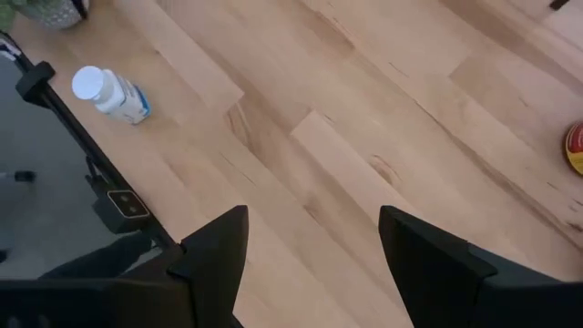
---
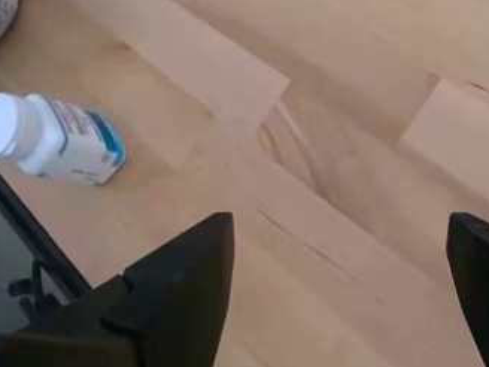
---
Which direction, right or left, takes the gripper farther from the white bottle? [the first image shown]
right
